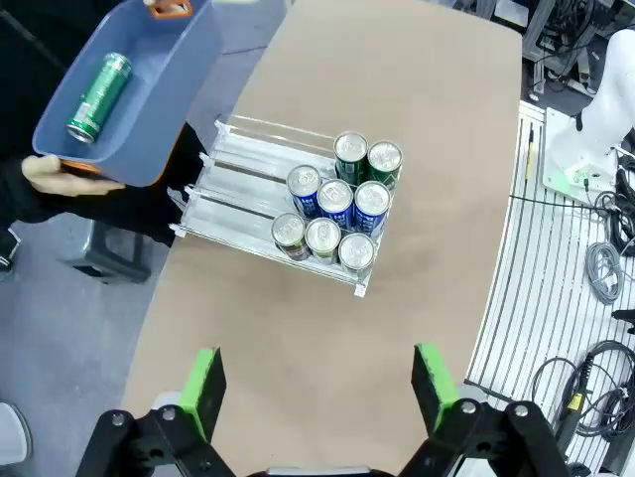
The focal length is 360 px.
camera range to point [441, 87]: 691 millimeters.
more distant: point [381, 17] or point [241, 13]: Point [241, 13].
front-most of the dispenser seen at [239, 165], point [352, 245]: Point [352, 245].
point [356, 212] distance from viewpoint: 520 millimeters.
distance from camera to point [440, 36]: 727 millimeters.
spatial distance point [441, 87] to point [440, 36]: 167 millimeters.
point [265, 173] z distance from camera: 675 millimeters.
est. distance the dispenser seen at [239, 165] to point [265, 173]: 58 millimeters.
